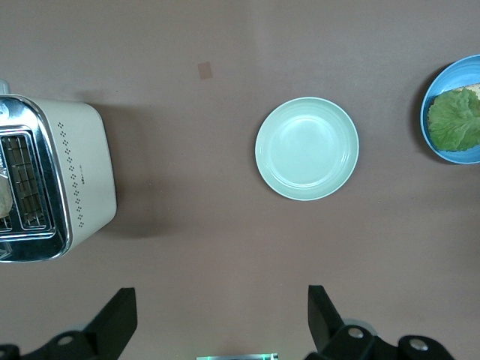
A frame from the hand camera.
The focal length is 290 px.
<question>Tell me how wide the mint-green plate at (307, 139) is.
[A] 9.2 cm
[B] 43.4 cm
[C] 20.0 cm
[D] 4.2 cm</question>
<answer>C</answer>
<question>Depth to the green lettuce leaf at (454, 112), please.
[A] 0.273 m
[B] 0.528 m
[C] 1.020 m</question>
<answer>B</answer>
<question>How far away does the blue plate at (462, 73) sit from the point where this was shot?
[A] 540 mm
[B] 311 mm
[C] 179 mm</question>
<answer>A</answer>
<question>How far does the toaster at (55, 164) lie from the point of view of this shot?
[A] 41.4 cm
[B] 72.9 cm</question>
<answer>A</answer>
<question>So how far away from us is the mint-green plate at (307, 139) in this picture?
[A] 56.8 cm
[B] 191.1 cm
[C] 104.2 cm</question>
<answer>A</answer>
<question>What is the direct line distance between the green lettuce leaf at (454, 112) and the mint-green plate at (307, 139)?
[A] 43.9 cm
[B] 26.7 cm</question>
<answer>B</answer>
